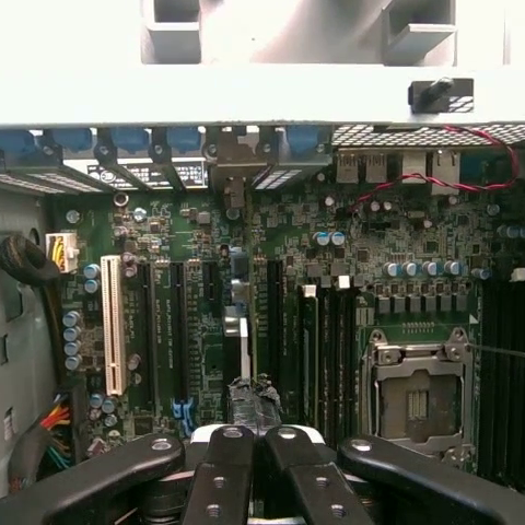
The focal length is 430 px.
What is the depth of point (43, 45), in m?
0.272
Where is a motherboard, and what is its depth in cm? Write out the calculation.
Location: (327, 290)
Edge pixels: (62, 290), (483, 314)
Size in pixels = √((483 - 62)² + (314 - 290)²) = 422 px
True size ≈ 27.5 cm
Depth = focal length × true size / size in pixels = 430 × 27.5 / 422 = 28.0 cm
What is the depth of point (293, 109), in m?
0.123
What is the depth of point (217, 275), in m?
0.274
